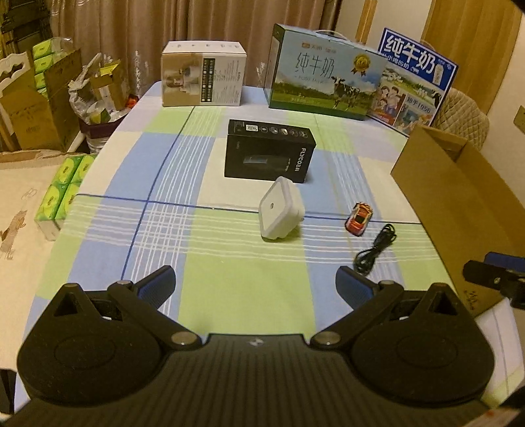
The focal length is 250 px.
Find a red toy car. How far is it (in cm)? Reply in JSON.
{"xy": [359, 218], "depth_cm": 33.9}
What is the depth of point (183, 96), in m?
0.496
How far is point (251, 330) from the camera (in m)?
0.235
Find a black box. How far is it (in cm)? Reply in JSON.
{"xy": [268, 151], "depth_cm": 34.7}
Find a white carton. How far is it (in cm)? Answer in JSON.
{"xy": [204, 74], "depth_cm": 46.4}
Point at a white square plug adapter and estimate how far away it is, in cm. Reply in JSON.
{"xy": [281, 209], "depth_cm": 29.1}
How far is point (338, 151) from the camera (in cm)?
48.4
